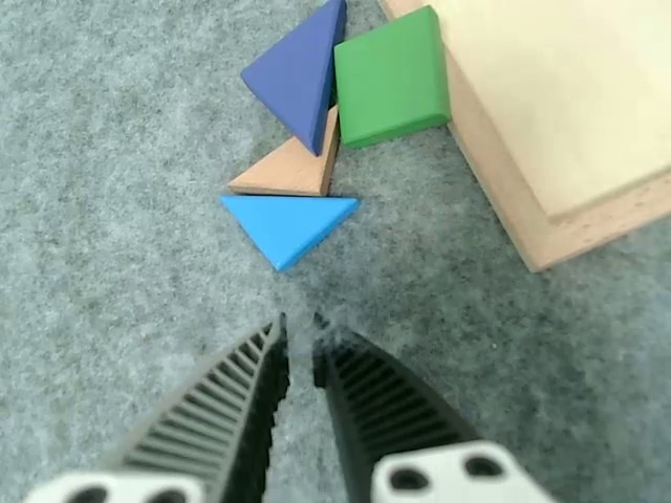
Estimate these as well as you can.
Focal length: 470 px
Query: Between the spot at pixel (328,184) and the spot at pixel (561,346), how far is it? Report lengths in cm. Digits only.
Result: 8.8
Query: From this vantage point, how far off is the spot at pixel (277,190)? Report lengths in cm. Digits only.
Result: 16.1
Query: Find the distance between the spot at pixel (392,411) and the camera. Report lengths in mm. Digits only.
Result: 94
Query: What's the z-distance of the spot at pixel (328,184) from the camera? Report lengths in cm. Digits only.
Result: 16.3
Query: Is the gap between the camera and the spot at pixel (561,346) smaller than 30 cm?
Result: yep
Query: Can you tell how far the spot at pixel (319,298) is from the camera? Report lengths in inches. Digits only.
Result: 6.2
